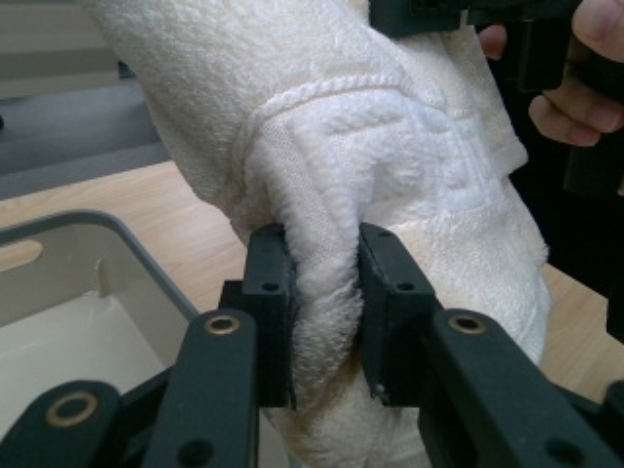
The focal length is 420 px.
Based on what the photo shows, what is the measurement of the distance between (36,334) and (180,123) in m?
0.286

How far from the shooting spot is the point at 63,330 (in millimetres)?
329

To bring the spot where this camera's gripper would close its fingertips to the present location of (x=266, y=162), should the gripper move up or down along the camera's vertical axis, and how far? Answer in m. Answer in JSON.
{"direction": "up", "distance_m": 0.024}

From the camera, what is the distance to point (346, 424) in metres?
0.094

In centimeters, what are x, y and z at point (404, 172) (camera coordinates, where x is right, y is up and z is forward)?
(2.6, 1.7, 12.2)

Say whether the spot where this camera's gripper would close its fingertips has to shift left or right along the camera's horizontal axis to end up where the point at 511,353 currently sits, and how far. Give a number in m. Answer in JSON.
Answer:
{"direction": "right", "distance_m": 0.029}

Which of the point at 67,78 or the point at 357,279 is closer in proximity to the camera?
the point at 357,279

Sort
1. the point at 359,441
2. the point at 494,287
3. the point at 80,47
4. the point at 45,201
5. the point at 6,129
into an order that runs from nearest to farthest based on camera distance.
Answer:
the point at 359,441
the point at 494,287
the point at 45,201
the point at 80,47
the point at 6,129

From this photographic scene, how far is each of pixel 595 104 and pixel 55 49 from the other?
1432 millimetres

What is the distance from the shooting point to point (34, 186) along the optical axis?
135.8 centimetres

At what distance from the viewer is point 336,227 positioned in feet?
0.313

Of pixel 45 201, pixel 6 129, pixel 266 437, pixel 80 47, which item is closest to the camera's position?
pixel 266 437

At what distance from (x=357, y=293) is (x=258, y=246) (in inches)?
0.96

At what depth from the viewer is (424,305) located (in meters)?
0.078

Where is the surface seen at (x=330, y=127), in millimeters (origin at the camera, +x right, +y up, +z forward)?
(4, 25, 102)

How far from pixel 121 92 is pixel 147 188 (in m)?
1.824

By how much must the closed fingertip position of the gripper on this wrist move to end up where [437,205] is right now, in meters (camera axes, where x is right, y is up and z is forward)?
(0.039, 0.016, 0.023)

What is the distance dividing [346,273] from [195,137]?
2.33 inches

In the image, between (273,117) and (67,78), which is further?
(67,78)

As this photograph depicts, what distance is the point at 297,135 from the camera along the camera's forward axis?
0.318 feet

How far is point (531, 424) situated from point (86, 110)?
2.154 metres

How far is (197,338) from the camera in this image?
6.4 cm

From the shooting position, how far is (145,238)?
438 mm

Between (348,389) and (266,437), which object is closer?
(348,389)

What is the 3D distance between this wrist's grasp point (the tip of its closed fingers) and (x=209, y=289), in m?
0.308

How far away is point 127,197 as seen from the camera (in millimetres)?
488

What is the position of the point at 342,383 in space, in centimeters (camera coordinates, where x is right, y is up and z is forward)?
(0.7, -3.3, 9.6)
